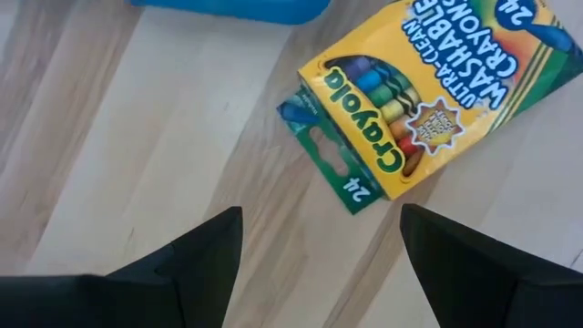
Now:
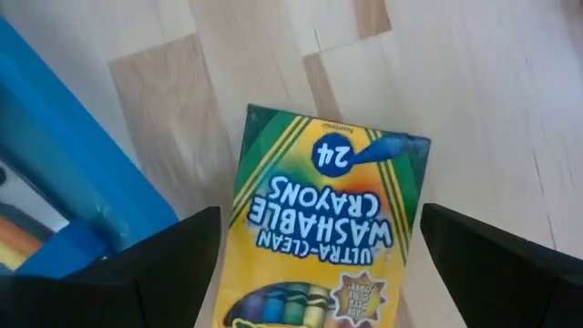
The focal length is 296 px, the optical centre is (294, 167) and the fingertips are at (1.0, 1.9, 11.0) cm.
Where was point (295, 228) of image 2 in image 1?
[439, 38]
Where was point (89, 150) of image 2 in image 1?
out of view
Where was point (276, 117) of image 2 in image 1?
out of view
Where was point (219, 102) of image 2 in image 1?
out of view
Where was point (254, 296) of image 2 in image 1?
[365, 59]
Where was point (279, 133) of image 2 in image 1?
out of view
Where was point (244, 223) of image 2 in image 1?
[407, 5]
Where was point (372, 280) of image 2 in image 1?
[456, 120]
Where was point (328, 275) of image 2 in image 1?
[430, 89]
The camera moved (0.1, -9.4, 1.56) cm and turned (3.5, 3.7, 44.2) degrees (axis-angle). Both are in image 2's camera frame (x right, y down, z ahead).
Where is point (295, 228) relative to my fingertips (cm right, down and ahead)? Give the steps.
Same point in image 1: (439, 38)
Lens distortion: small
With the camera's turn undone = (439, 38) rotated by (-3.5, -3.7, -44.2) degrees = (297, 5)
Parallax in y = 5 − 228 = -223 px
Pixels from centre = 5 − 167 = -162 px
Depth = (focal length × move down − pixels from centre × move ahead) ÷ parallax = (296 × (-9.4) − (-162) × 1.56) ÷ (-223) = (-2782.4 − (-252.72)) ÷ (-223) = -2529.68 ÷ (-223) = 11.3 cm
Right of the camera = (x − centre x) × depth ÷ focal length = (295 − 294) × 11.3 ÷ 296 = 0.0 cm
Down from the camera = (y − centre y) × depth ÷ focal length = (228 − 167) × 11.3 ÷ 296 = 2.3 cm
Offset = (right, down, depth) − fingertips = (0.0, 2.3, 11.3) − (1.0, 1.9, 11.0) = (-1.0, 0.4, 0.3) cm
Between the fingers? yes
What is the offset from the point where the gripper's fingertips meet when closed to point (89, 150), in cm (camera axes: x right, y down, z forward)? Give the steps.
Same point in image 1: out of view, so can't triangulate
Depth ≈ 13.2 cm
Right of the camera = (x − centre x) × depth ÷ focal length = (89 − 294) × 13.2 ÷ 296 = -9.1 cm
Down from the camera = (y − centre y) × depth ÷ focal length = (150 − 167) × 13.2 ÷ 296 = -0.8 cm
Offset = (right, down, depth) − fingertips = (-9.1, -0.8, 13.2) − (1.0, 1.9, 11.0) = (-10.1, -2.7, 2.2) cm
Between the fingers? no
